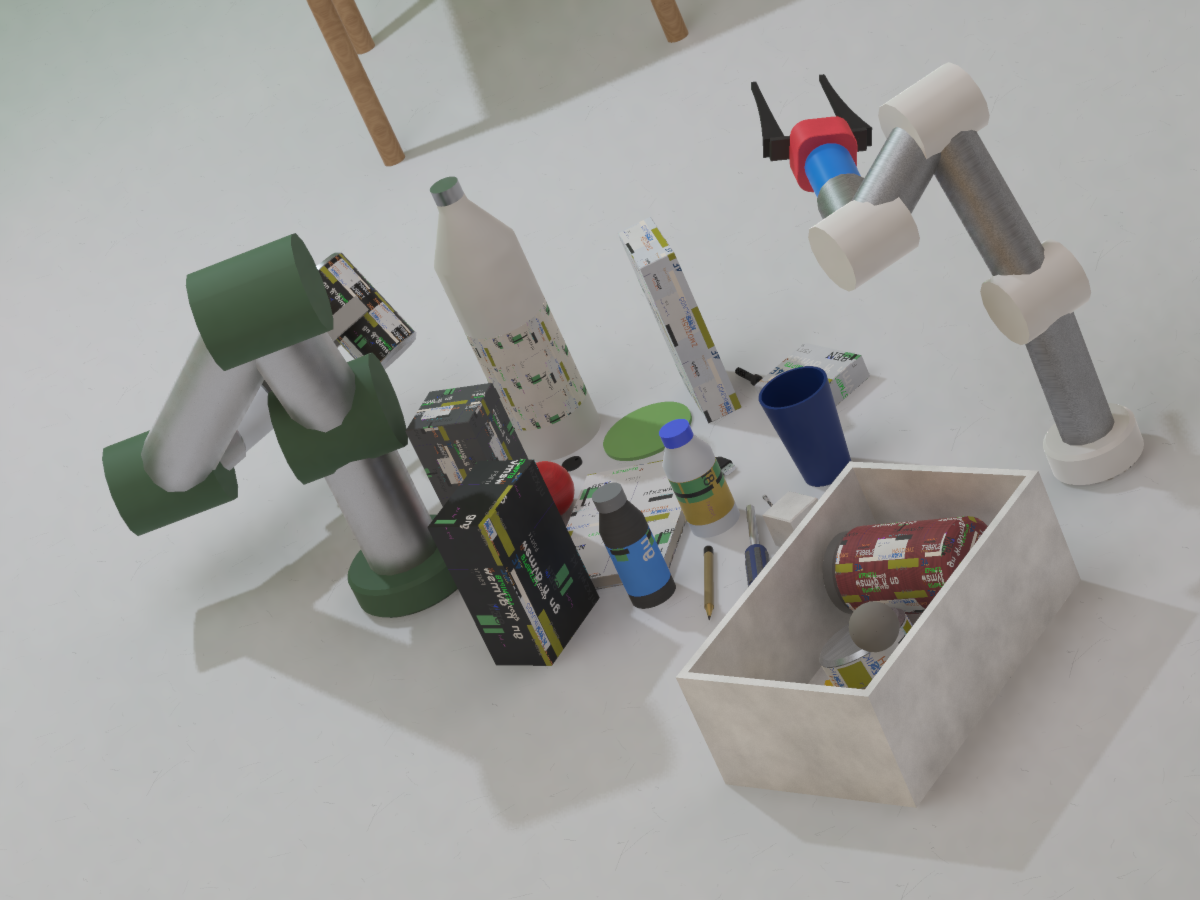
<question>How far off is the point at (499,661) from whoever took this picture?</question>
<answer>About 3.38 m</answer>
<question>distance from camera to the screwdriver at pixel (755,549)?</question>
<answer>About 3.34 m</answer>
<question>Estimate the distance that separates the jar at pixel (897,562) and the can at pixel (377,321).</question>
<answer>About 0.82 m</answer>
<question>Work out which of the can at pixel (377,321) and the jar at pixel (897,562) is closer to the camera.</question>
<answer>The jar</answer>
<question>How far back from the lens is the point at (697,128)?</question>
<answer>About 4.18 m</answer>
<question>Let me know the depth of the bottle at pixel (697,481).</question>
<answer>About 3.40 m</answer>
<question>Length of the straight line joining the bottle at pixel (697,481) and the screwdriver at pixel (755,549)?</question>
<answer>About 0.10 m</answer>
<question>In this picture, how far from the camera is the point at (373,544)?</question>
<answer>About 3.51 m</answer>
